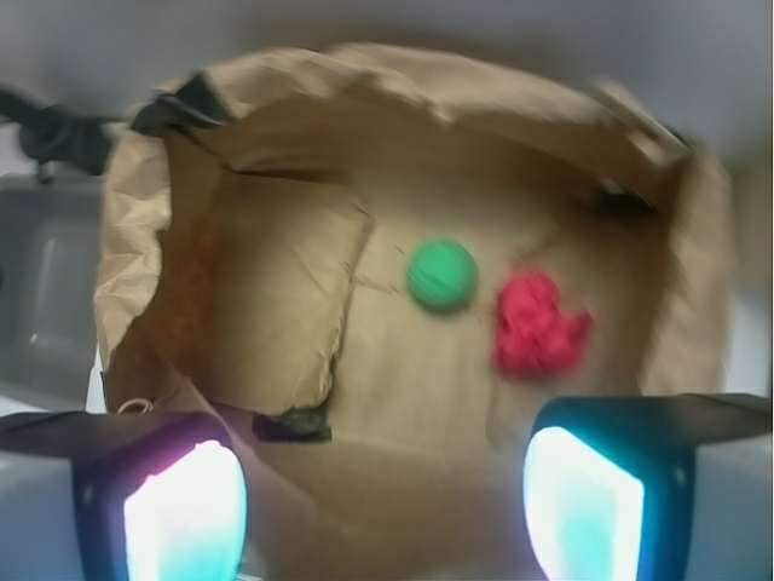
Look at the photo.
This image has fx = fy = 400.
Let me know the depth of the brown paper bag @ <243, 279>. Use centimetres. 27.1 centimetres.
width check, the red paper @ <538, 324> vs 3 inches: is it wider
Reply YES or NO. NO
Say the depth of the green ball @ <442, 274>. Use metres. Maybe 0.226 metres.
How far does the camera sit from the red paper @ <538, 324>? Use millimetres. Close to 204 millimetres.
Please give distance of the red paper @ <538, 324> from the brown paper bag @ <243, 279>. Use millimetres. About 187 millimetres.
